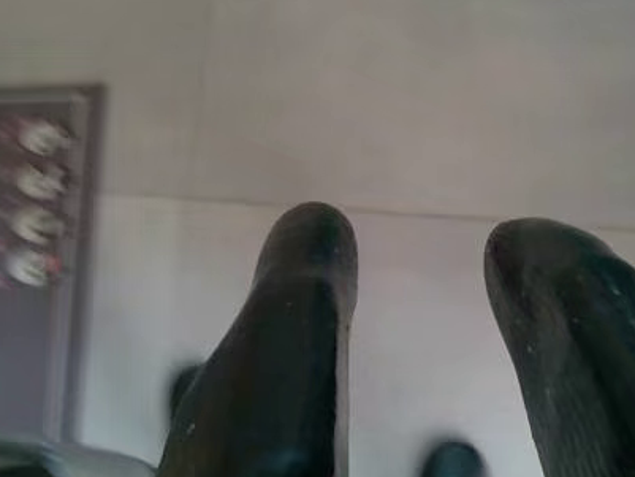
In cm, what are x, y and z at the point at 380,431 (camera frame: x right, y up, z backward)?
(6.3, -18.9, -63.4)

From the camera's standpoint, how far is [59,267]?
733 millimetres

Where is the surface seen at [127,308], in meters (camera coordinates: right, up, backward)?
(-0.206, -0.075, -0.711)

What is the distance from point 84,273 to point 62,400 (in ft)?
0.45

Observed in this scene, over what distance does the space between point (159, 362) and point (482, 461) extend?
0.34m

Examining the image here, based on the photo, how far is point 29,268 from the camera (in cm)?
74.4

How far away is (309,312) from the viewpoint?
7.0 centimetres

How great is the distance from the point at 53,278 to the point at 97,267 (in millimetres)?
54

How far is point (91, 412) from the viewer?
0.71 metres

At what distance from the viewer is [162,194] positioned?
71.8 centimetres

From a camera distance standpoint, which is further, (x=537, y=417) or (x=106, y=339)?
(x=106, y=339)

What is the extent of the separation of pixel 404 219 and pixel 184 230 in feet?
0.79

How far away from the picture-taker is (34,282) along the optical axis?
2.426ft

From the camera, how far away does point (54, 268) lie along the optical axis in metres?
0.73

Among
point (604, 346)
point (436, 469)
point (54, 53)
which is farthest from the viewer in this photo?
point (54, 53)

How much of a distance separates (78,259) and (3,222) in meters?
0.11

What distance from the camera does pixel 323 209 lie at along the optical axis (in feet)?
0.33

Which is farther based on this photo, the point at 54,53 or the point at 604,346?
the point at 54,53

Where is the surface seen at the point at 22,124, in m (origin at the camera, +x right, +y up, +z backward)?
(-0.356, 0.139, -0.785)

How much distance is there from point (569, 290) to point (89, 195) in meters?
0.73

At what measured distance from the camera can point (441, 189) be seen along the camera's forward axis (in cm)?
64.3

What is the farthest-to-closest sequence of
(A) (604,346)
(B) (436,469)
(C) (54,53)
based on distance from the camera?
(C) (54,53)
(B) (436,469)
(A) (604,346)
